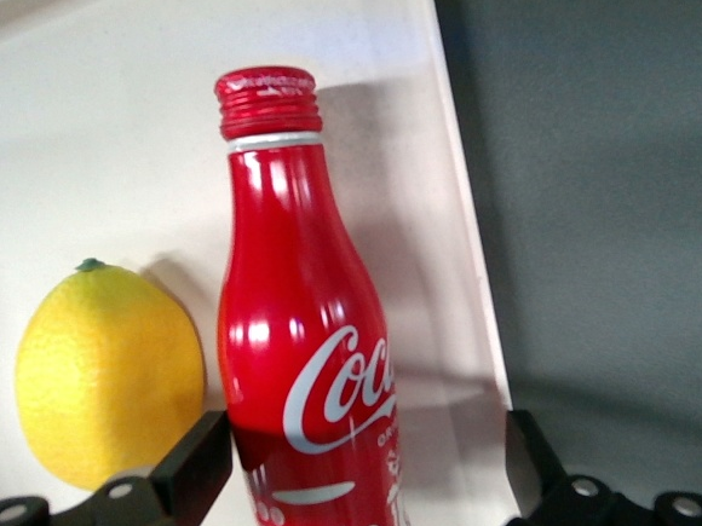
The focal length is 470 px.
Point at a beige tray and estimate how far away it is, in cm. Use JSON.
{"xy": [122, 114], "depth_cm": 17.9}
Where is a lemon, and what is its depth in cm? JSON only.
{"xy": [110, 374], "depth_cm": 14.6}
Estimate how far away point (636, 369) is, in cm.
15.2
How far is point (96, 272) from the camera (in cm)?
15.9
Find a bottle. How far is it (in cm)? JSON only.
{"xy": [304, 333], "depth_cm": 11.9}
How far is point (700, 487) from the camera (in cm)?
15.4
